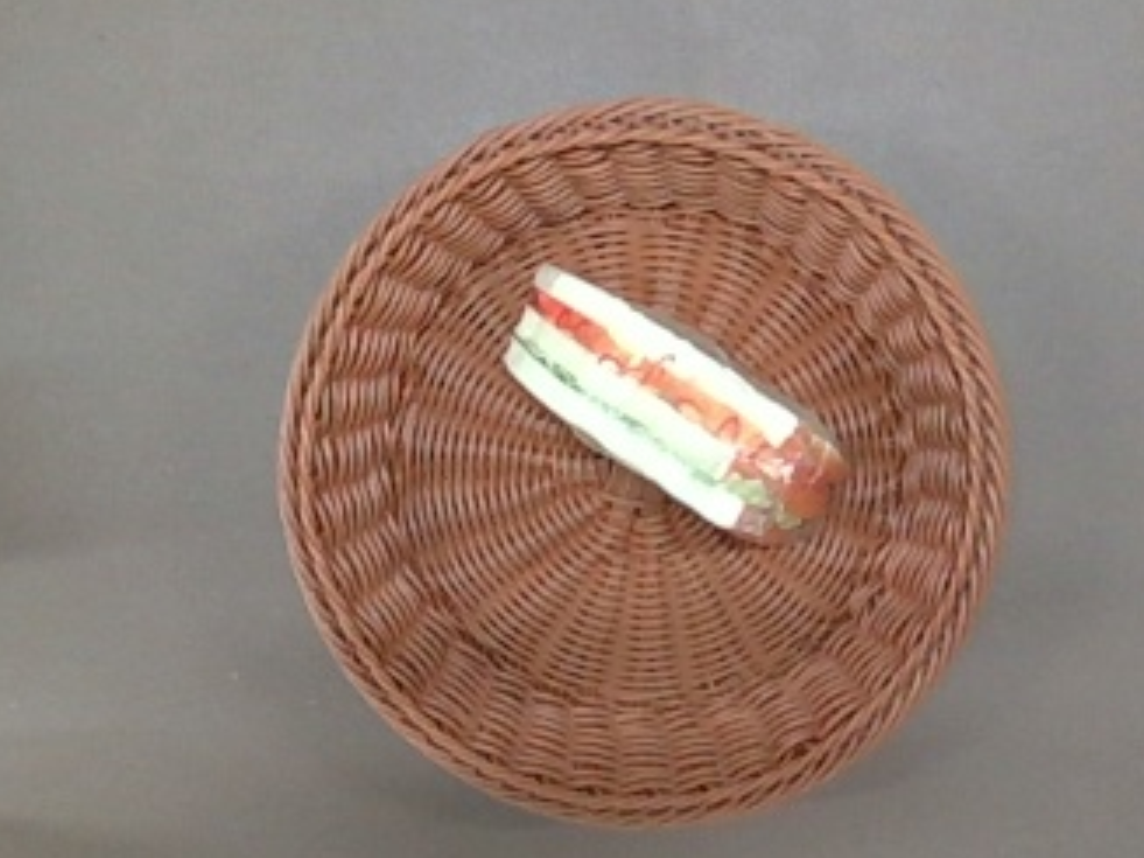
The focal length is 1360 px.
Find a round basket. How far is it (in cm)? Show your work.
Position in the image: (414, 593)
Opposite edges: (388, 721), (900, 208)
Apparent size = sqrt((900 - 388)^2 + (721 - 208)^2) = 725 px
Physical size: about 29.3 cm
Depth = focal length * physical size / apparent size = 1360 * 29.3 / 725 = 55.0 cm
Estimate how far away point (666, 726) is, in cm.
59.9
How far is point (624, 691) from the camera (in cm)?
60.6
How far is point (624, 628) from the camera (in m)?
0.602
